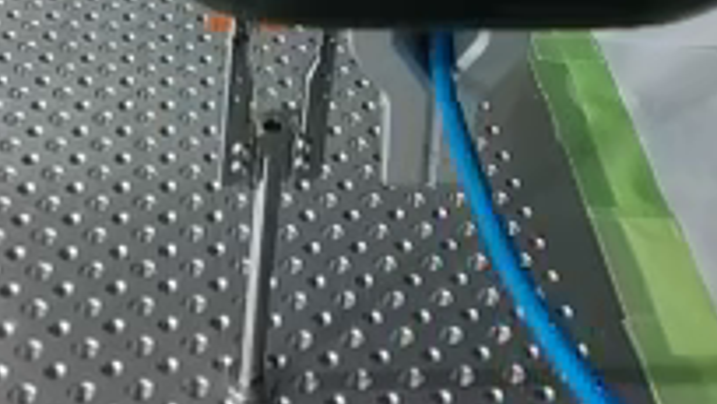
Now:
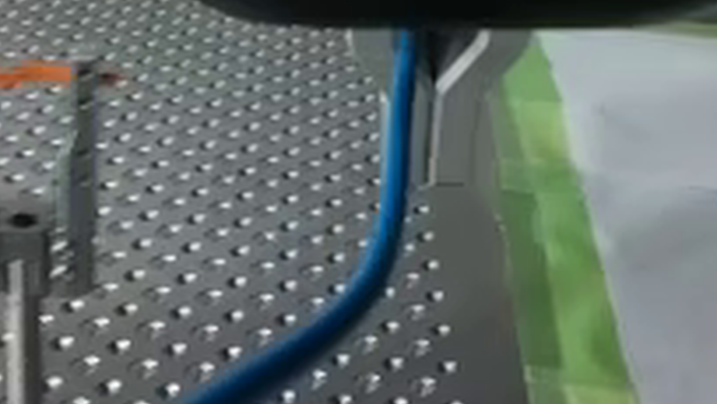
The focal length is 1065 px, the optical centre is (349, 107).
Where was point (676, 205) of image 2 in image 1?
[680, 62]
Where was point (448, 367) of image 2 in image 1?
[526, 211]
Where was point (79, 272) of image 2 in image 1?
[315, 160]
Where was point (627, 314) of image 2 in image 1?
[657, 157]
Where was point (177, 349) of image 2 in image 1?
[307, 215]
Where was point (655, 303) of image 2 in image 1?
[677, 147]
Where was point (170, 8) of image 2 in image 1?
out of view
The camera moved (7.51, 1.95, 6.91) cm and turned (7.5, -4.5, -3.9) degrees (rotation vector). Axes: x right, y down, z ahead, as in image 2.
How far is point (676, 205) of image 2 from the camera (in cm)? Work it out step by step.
In image 1: (680, 62)
Lens distortion: small
With the camera's turn undone = (680, 62) rotated by (-7.5, 4.5, 3.9) degrees = (774, 229)
Shift in x = 774 − 676 = 98 px
Pixels from centre = 774 − 349 = 425 px
Depth = (focal length × move right − pixels from centre × move ahead) ÷ shift = (1065 × 7.51 − 425 × 6.91) ÷ 98 = (7998.15 − 2936.75) ÷ 98 = 5061.4 ÷ 98 = 51.6 cm
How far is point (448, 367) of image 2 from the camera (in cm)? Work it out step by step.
In image 1: (526, 211)
Lens distortion: small
With the camera's turn undone = (526, 211) rotated by (-7.5, 4.5, 3.9) degrees = (606, 373)
Shift in x = 606 − 448 = 158 px
Pixels from centre = 606 − 349 = 257 px
Depth = (focal length × move right − pixels from centre × move ahead) ÷ shift = (1065 × 7.51 − 257 × 6.91) ÷ 158 = (7998.15 − 1775.87) ÷ 158 = 6222.28 ÷ 158 = 39.4 cm
